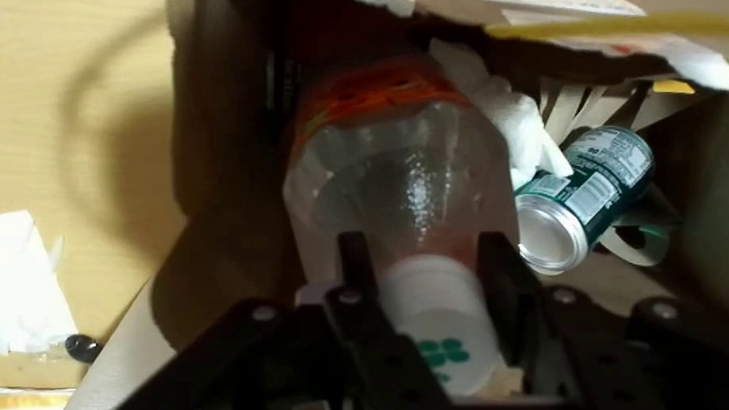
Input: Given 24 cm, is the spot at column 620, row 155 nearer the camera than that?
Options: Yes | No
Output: No
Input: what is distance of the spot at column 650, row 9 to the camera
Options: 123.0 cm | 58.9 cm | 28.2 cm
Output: 28.2 cm
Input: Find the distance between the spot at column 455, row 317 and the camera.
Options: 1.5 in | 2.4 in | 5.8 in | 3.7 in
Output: 5.8 in
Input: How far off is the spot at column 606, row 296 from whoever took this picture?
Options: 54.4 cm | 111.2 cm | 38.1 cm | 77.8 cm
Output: 38.1 cm
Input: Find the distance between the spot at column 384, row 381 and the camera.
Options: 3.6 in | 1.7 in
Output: 3.6 in
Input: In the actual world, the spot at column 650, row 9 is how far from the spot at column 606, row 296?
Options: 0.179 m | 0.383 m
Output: 0.179 m
